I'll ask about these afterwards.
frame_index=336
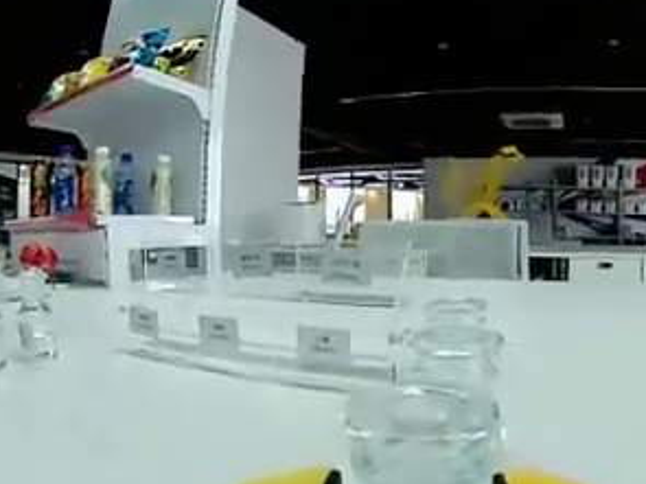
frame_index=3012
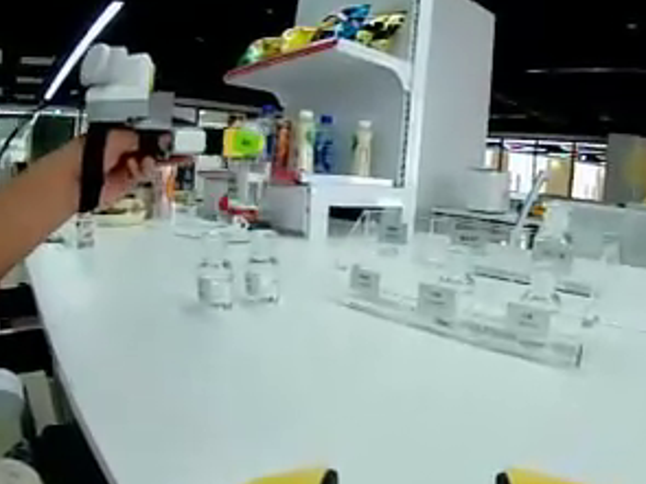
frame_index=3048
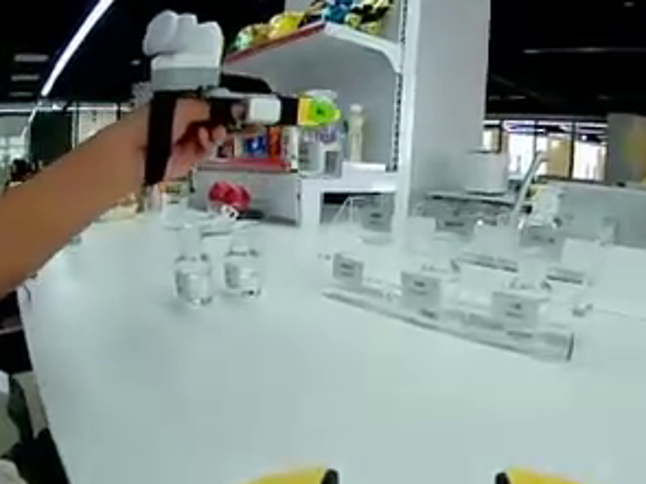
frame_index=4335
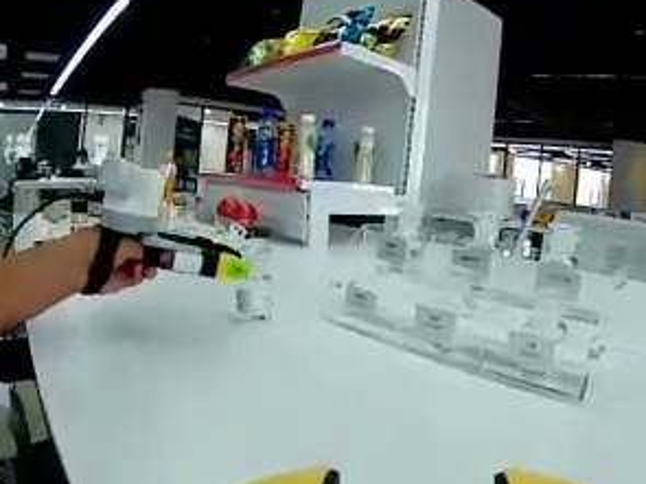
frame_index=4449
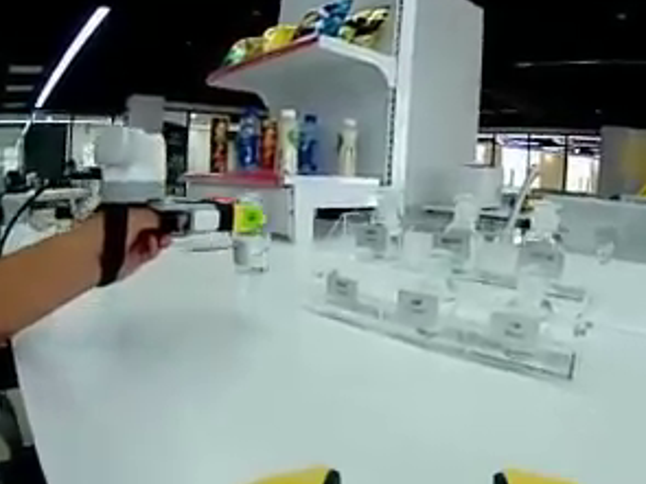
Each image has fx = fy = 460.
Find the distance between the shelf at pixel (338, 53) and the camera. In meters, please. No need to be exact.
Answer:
1.2
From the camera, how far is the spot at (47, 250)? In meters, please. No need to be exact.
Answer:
0.4
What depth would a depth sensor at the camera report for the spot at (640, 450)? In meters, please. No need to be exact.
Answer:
0.2
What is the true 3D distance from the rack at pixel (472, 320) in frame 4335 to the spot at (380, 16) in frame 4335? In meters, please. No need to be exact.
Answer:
1.3
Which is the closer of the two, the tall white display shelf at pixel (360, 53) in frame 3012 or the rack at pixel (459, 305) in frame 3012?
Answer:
rack
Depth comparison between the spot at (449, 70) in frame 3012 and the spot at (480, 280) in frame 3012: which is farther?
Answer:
spot at (449, 70) in frame 3012
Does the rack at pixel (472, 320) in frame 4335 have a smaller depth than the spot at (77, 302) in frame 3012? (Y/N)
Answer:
Y
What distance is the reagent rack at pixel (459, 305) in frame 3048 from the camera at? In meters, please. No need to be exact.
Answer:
0.5
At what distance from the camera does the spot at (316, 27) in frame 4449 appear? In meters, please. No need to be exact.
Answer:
1.2
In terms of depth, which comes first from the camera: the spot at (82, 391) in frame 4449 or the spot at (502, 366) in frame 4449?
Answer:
spot at (82, 391) in frame 4449
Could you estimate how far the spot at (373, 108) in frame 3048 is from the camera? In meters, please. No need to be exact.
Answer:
1.4
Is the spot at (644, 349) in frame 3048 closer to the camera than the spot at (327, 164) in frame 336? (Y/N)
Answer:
Y
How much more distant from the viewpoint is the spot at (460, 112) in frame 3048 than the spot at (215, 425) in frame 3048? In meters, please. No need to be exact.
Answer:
3.1
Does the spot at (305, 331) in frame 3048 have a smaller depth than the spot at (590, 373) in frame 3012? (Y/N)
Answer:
N
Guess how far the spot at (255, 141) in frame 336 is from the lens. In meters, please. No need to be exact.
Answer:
3.4
